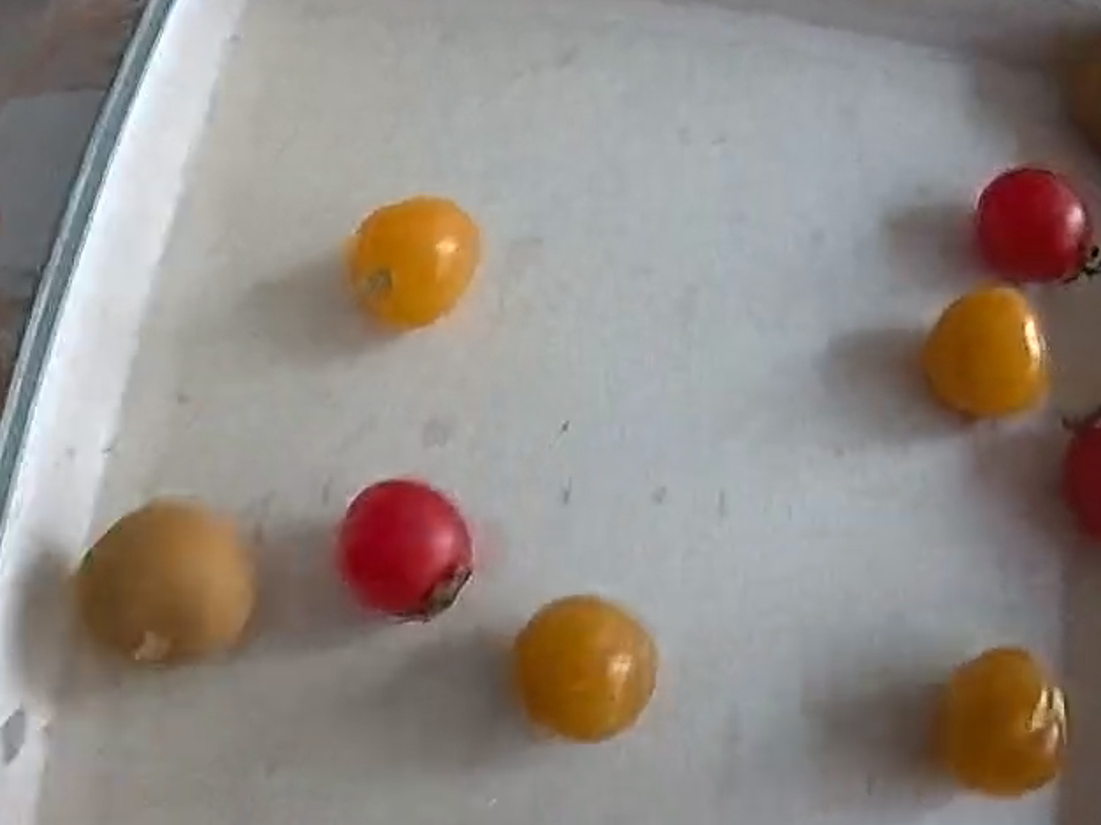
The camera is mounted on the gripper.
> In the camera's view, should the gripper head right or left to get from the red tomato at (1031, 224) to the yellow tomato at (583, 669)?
left
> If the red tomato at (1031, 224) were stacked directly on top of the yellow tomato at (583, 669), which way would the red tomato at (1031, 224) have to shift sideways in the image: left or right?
left
